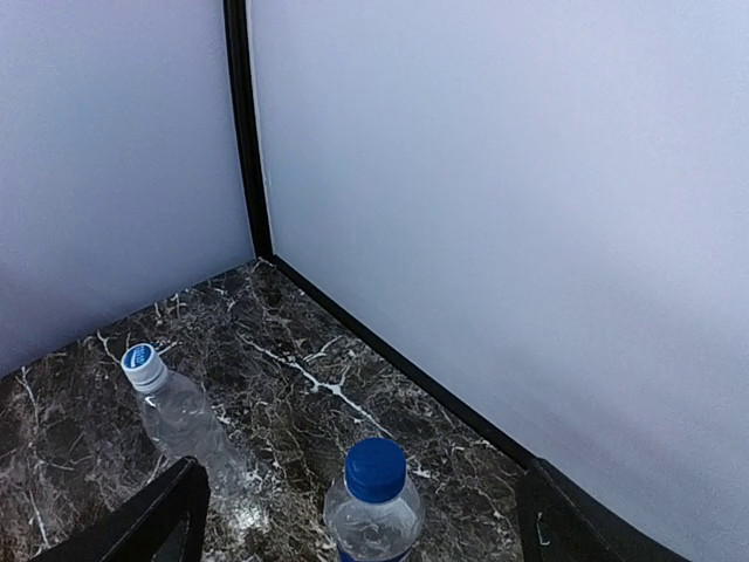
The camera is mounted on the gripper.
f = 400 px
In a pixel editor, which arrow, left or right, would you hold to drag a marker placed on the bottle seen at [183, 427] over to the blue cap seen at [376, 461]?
right
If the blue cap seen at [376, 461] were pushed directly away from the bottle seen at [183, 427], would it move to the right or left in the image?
right
